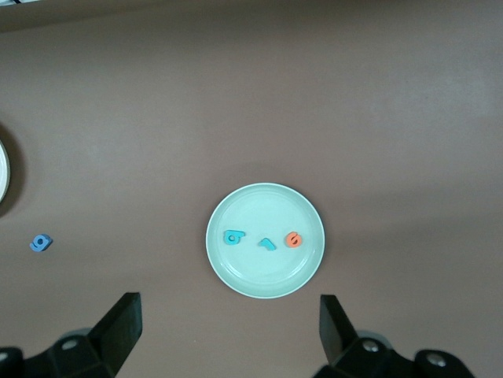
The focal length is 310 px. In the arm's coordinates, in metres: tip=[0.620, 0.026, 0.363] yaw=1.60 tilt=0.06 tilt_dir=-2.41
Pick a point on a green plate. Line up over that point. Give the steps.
Green plate: pixel (265, 206)
Going straight down, the gripper lands at: (253, 209)
Error right in the picture ≈ 0.020 m
Error up in the picture ≈ 0.005 m
Picture right, in the arm's axes = (cos(yaw), sin(yaw)) = (cos(1.60), sin(1.60)) = (-0.029, 1.000)
Picture up, in the arm's axes = (-sin(yaw), cos(yaw)) = (-1.000, -0.029)
Move = error right * picture right + error up * picture up = 0.020 * (-0.029, 1.000) + 0.005 * (-1.000, -0.029) = (-0.006, 0.020) m
Target = tip + move = (0.620, 0.026) + (-0.006, 0.020) = (0.614, 0.046) m
Length of the move = sqrt((-0.006)^2 + 0.020^2) = 0.021 m
Lined up already (within 0.02 m)? 0.021 >= 0.02, so no
